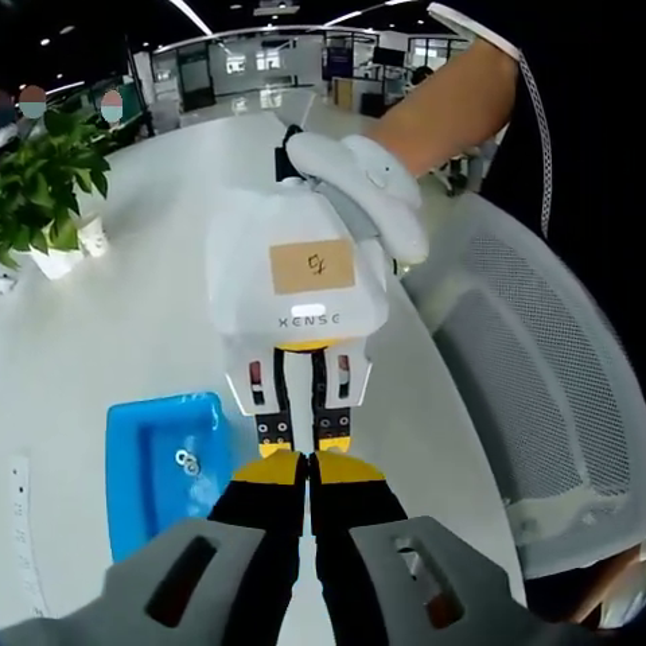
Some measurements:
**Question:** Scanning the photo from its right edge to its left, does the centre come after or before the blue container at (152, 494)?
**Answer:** before

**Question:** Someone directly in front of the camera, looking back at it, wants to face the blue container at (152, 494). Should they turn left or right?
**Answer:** right

